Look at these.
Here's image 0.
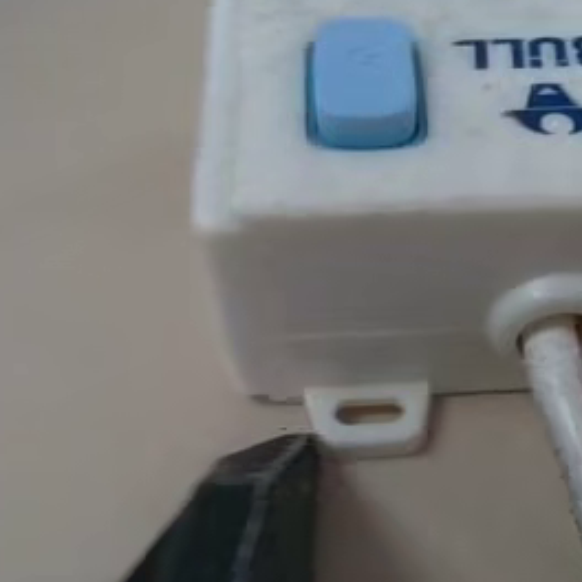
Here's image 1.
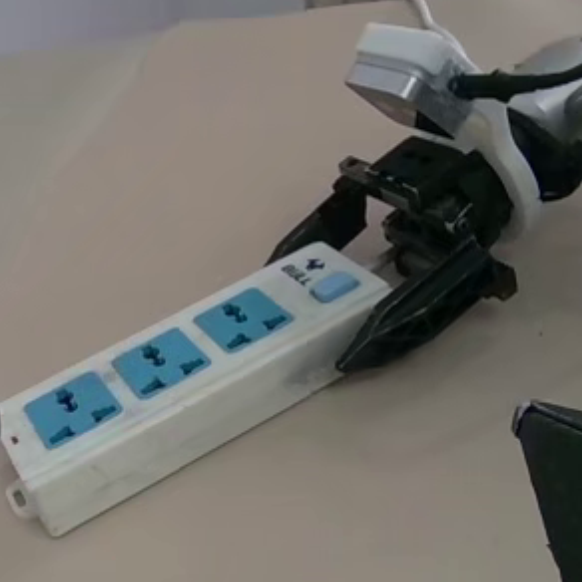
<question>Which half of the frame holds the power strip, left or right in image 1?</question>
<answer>Left.</answer>
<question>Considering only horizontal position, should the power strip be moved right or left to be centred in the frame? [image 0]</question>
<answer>Left.</answer>
